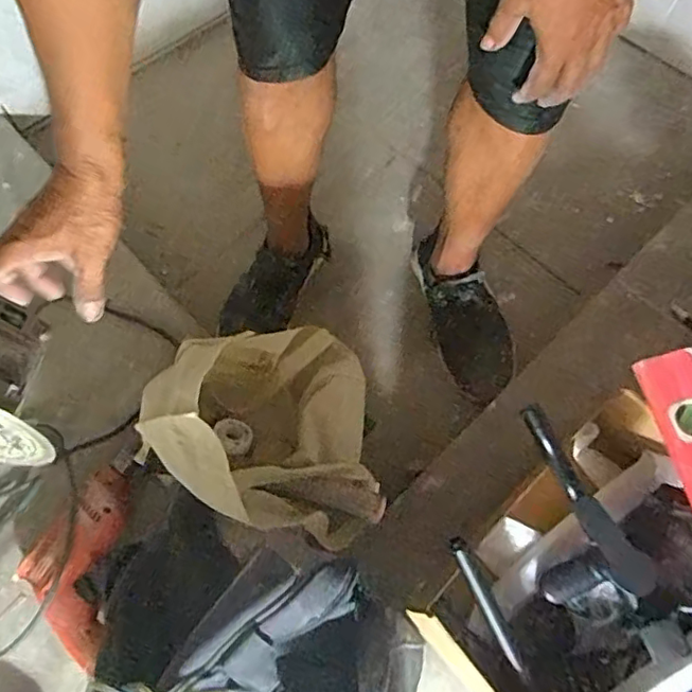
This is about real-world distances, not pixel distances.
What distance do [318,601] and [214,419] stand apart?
0.335m

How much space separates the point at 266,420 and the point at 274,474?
119 mm

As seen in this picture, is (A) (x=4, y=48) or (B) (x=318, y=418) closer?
(B) (x=318, y=418)

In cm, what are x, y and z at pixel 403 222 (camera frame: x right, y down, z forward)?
(9.6, -22.1, 109.0)

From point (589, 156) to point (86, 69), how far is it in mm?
991

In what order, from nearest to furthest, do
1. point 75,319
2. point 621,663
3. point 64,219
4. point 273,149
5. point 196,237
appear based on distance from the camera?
point 64,219 < point 621,663 < point 273,149 < point 75,319 < point 196,237

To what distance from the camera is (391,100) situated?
1.220 m

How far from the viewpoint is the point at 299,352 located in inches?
33.27

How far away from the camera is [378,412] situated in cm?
96.8

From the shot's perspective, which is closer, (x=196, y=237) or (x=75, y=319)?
(x=75, y=319)

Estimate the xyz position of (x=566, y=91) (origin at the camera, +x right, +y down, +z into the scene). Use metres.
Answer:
(0.206, -0.242, 0.592)

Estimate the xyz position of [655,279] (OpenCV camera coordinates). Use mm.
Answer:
(459, -103, 962)

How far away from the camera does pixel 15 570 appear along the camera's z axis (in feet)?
2.509

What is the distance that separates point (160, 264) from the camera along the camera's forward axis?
3.470ft

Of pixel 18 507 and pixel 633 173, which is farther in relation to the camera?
pixel 633 173

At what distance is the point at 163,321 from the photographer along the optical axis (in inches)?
36.35

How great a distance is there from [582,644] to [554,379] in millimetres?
330

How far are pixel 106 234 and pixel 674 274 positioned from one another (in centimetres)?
84.2

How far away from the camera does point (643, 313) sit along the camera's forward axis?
94.4 centimetres

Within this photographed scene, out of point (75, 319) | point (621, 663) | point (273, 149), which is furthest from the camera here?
point (75, 319)

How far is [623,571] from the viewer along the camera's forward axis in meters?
0.736

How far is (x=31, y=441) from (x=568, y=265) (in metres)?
1.022

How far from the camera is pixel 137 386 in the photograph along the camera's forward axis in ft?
2.883
